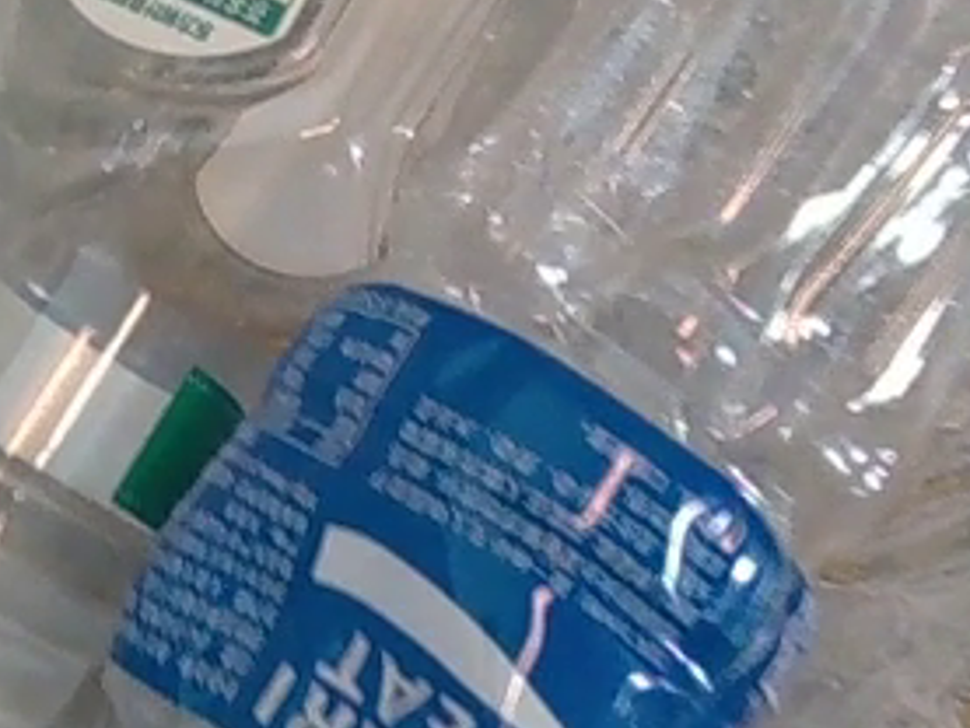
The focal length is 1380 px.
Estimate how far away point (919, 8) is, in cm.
13.9
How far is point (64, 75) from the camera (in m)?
0.15
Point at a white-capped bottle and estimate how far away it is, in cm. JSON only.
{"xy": [463, 631], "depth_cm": 12.2}
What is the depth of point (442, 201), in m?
0.14
